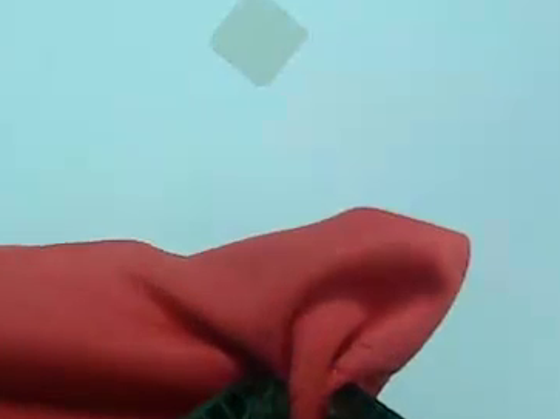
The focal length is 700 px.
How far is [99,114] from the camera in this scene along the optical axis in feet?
1.692

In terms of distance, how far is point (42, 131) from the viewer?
0.518m

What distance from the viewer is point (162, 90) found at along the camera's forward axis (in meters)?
0.513

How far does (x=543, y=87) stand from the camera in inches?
20.35

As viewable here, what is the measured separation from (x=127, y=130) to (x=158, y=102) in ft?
0.099

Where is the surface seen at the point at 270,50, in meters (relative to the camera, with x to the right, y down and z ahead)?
(-0.006, -0.114, 0.512)

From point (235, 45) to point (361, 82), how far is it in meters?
0.094

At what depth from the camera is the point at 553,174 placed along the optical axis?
53.2 centimetres

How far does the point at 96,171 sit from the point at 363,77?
0.677 feet

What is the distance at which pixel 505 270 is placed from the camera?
0.553 m

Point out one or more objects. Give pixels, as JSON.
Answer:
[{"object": "red shirt", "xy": [60, 338]}]

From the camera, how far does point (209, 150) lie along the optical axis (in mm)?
523

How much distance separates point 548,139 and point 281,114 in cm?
20.4

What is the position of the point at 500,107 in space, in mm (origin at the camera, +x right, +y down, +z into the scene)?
(165, -77, 520)

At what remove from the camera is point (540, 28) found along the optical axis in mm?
508
